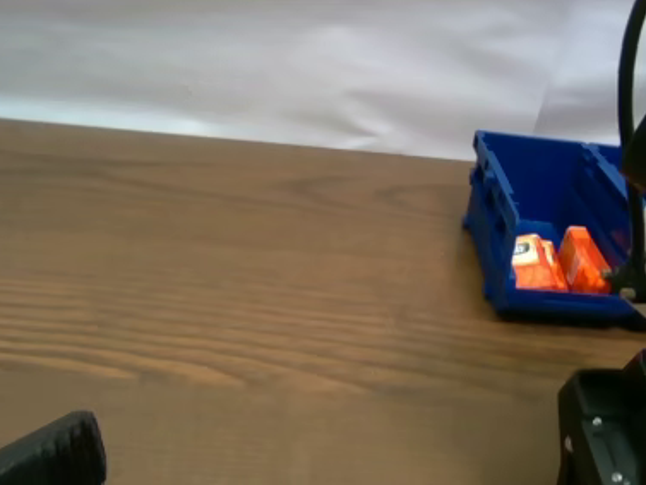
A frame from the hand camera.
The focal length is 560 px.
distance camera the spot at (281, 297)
Approximately 39.5 cm

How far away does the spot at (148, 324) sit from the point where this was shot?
Approximately 36.5 cm

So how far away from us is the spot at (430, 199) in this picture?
Approximately 53.6 cm

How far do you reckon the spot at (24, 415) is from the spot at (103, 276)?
Approximately 12.4 cm

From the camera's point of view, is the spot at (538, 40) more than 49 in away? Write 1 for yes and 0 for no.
0

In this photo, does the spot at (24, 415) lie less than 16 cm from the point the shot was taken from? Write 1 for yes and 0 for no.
0

